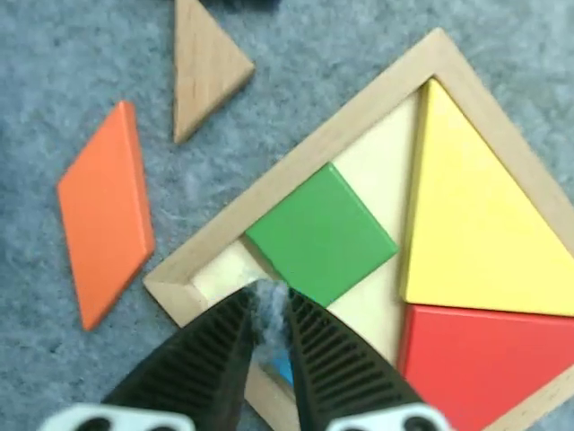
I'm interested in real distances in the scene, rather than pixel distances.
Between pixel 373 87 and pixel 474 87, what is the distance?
31mm

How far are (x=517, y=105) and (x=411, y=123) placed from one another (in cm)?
3.5

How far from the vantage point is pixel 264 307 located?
11.3 centimetres

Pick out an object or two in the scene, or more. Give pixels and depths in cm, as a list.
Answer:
- tray (296, 171): 12.8 cm

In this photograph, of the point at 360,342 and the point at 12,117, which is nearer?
the point at 360,342

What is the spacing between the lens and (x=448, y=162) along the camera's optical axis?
0.125 meters

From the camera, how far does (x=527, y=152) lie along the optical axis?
0.125 m

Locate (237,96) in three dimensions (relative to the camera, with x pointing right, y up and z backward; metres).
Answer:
(-0.020, 0.039, -0.133)

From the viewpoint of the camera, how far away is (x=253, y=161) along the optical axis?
135 mm

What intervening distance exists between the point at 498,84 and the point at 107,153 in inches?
4.97

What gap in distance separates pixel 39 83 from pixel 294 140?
8.5 centimetres

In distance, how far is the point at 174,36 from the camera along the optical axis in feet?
0.427

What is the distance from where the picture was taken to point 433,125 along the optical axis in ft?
0.406

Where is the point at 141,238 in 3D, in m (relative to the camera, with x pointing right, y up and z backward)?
(-0.050, -0.007, -0.130)

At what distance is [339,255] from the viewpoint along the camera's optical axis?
0.129 meters

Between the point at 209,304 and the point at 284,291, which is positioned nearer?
the point at 284,291

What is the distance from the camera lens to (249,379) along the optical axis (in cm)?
14.1
